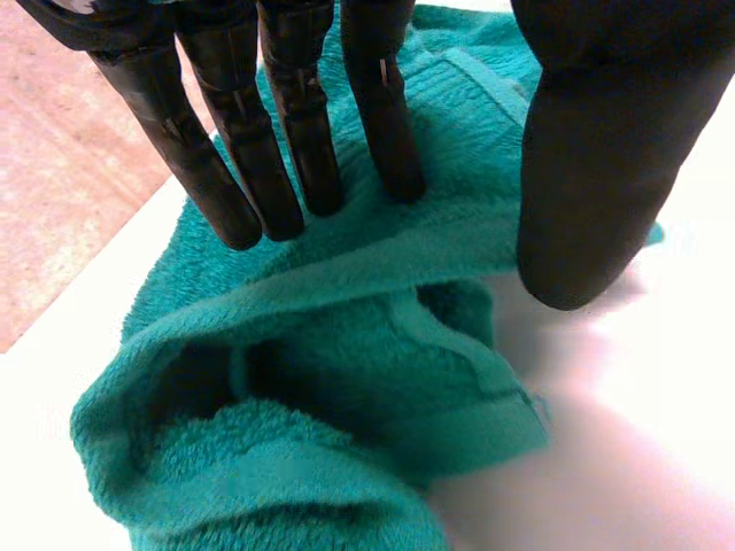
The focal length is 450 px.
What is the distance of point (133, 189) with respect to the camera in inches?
25.35

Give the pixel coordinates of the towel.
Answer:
(345, 380)

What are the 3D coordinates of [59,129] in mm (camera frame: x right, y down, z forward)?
(-399, -194, 576)

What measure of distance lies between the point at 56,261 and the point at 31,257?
2.7 centimetres

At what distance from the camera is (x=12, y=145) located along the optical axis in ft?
1.80

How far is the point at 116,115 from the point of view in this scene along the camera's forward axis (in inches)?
24.25

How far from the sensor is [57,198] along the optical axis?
0.59 metres

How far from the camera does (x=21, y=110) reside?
0.55 metres

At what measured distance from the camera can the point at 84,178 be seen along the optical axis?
60.2 centimetres

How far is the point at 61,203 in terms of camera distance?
0.59 meters

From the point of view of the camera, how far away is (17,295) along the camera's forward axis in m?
0.57

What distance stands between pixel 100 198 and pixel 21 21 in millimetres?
217

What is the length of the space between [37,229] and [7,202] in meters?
0.04

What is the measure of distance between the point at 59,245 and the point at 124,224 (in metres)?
0.09

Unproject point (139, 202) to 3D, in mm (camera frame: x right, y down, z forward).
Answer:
(-333, -112, 653)
